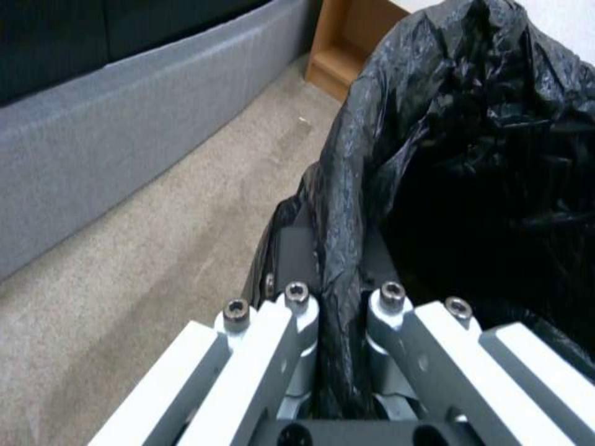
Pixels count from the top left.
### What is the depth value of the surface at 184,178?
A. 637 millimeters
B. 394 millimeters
A

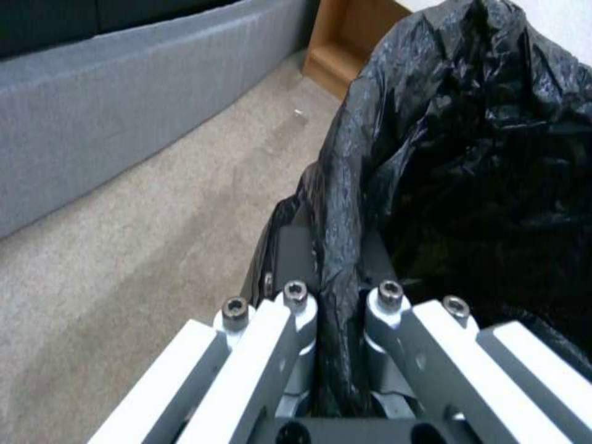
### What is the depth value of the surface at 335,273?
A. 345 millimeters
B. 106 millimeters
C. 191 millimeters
B

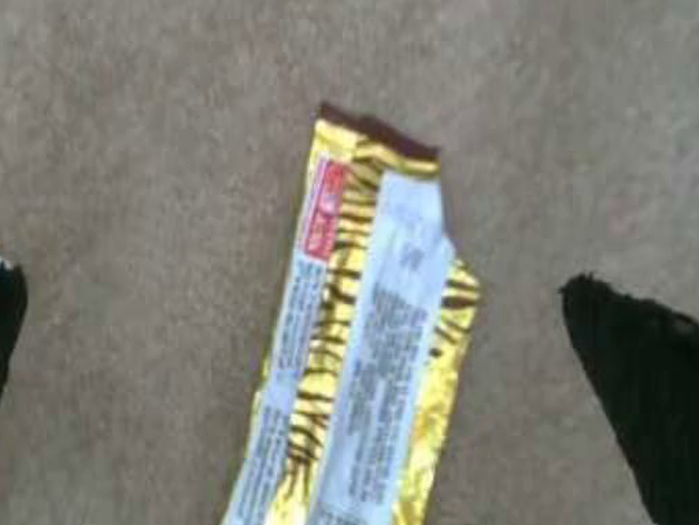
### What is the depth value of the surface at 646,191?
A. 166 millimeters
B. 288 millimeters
B

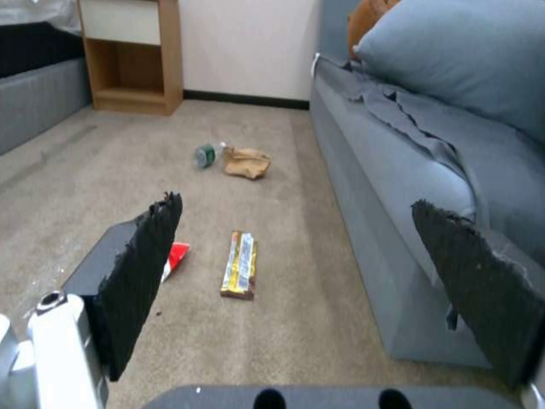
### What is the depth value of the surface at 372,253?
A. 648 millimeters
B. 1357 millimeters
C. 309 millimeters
A

